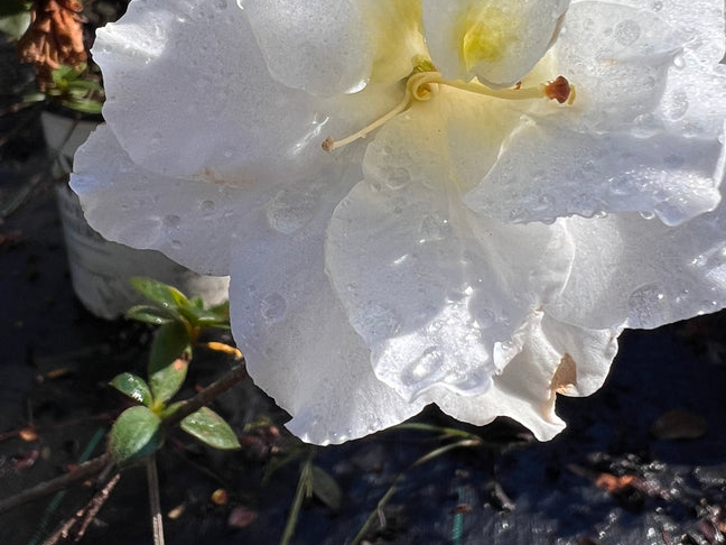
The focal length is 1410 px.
[request] Give your best guess for how wide the white flower petal at pixel x=434, y=265 is. Use a full sentence.
[reply] Width-wise, the white flower petal at pixel x=434, y=265 comes in at 25 mm.
[request] How long would the yellow flower center be if I held it up to a ruler? Use a full sentence.
[reply] The estimate for the length of the yellow flower center is 28 mm.
